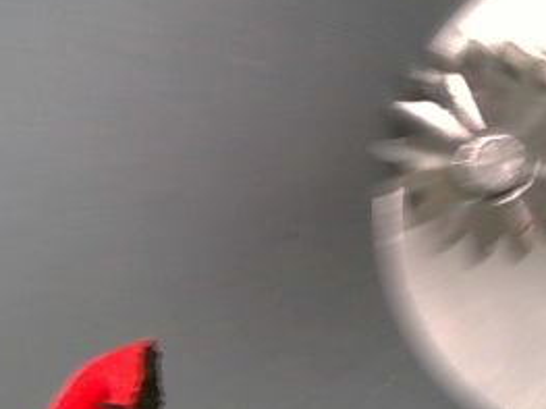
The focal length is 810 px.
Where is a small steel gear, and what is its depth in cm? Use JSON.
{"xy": [493, 158], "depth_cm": 19.2}
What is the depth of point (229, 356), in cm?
21.9
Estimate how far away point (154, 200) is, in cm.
20.5
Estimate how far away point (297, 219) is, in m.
0.205
